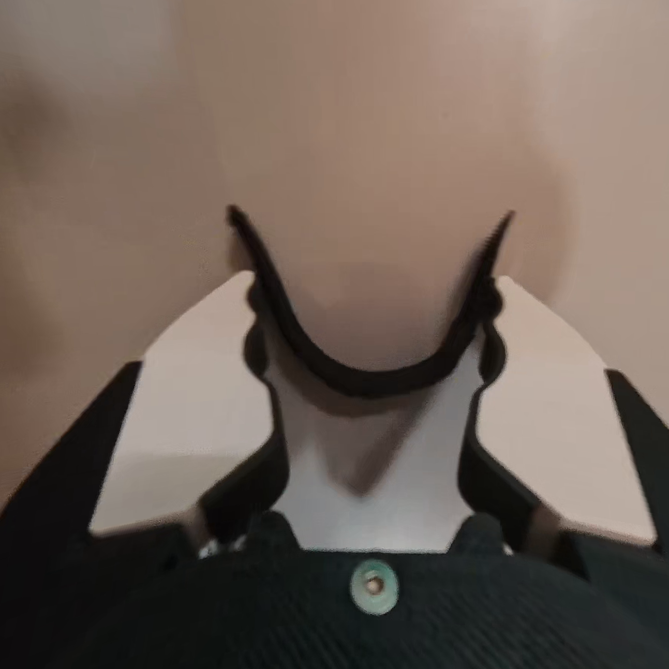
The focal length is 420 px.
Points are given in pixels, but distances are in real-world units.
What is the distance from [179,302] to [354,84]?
9.5cm

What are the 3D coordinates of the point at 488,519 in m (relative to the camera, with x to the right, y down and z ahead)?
(0.023, 0.027, 0.062)

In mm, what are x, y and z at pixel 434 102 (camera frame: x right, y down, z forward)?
(34, -77, 128)

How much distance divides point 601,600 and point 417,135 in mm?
128

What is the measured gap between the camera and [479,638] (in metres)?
0.05

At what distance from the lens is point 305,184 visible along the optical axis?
139 millimetres

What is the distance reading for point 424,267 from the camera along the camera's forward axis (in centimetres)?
14.1

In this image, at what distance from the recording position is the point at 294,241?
14.3cm

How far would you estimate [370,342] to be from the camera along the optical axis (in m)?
0.15

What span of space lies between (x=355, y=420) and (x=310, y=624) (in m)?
0.11

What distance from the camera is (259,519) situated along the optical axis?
65 mm

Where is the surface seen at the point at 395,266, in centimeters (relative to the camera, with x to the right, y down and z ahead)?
(2.3, -2.5, 14.2)

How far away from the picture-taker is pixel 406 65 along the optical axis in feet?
0.41

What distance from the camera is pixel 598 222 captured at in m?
0.13

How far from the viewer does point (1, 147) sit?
0.478ft
